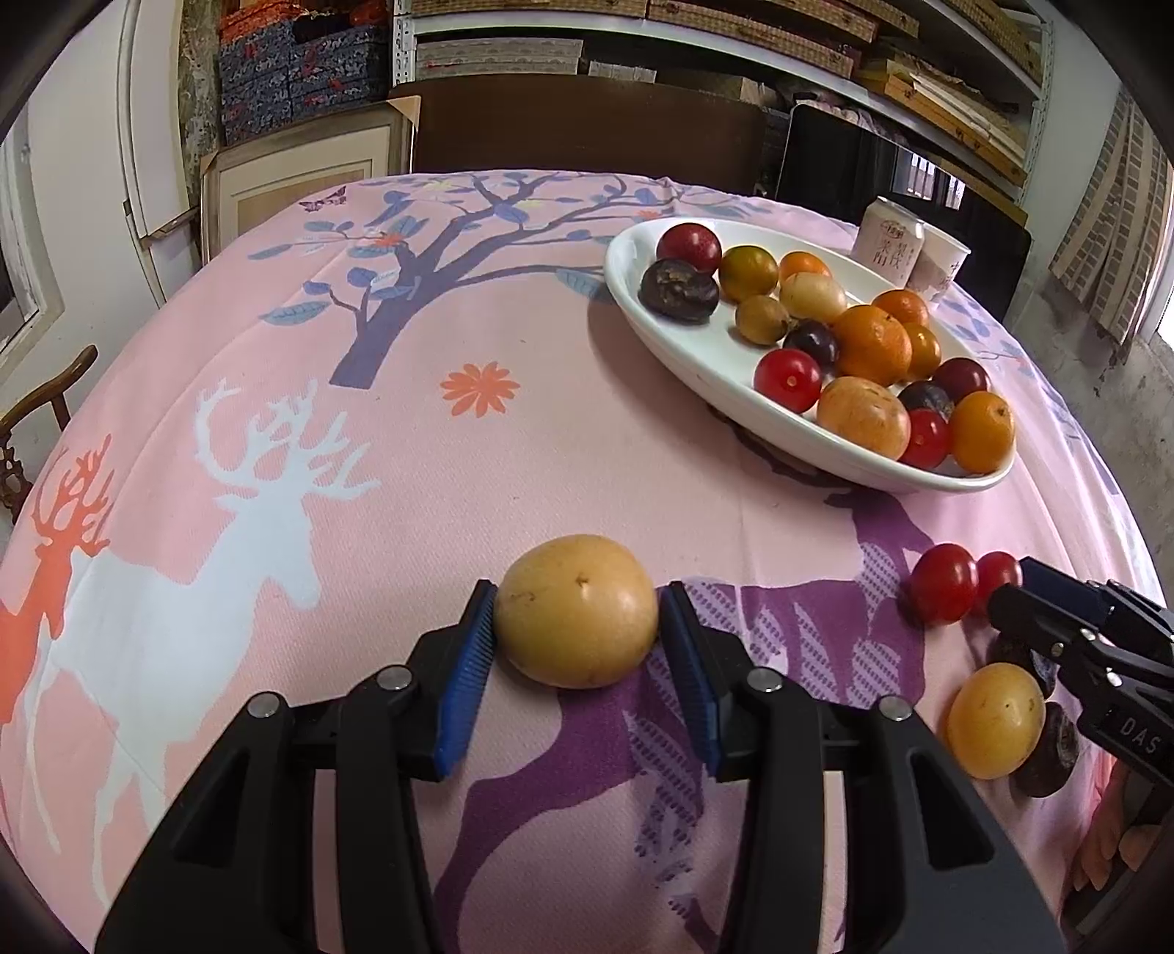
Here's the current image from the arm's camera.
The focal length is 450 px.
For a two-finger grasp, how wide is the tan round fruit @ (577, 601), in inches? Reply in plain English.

The width across the tan round fruit @ (577, 601) works out to 1.5 inches.

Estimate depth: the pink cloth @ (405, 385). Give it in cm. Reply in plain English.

The estimated depth of the pink cloth @ (405, 385) from the camera is 18.2 centimeters.

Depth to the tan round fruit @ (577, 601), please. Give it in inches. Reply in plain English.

Relative to the camera, the tan round fruit @ (577, 601) sits at a depth of 3.8 inches.

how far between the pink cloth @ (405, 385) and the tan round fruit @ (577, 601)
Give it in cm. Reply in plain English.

The real-world distance between the pink cloth @ (405, 385) and the tan round fruit @ (577, 601) is approximately 13.2 centimeters.

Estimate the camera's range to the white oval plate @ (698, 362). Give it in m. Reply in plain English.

The camera is separated from the white oval plate @ (698, 362) by 0.149 meters.

